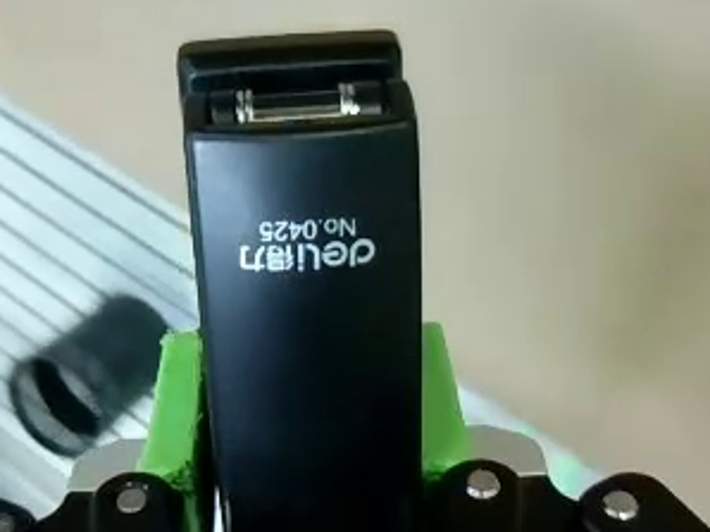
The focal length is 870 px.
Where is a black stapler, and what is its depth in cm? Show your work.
Position in the image: (301, 368)
Opposite edges: (205, 372), (423, 354)
Apparent span = √((423 - 205)² + (372 - 354)²) = 219 px
Physical span ≈ 2.7 cm
Distance = focal length × physical span / apparent span = 870 × 2.7 / 219 = 10.7 cm
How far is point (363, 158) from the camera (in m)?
0.100
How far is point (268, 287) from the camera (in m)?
0.103
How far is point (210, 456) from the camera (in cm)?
11.8
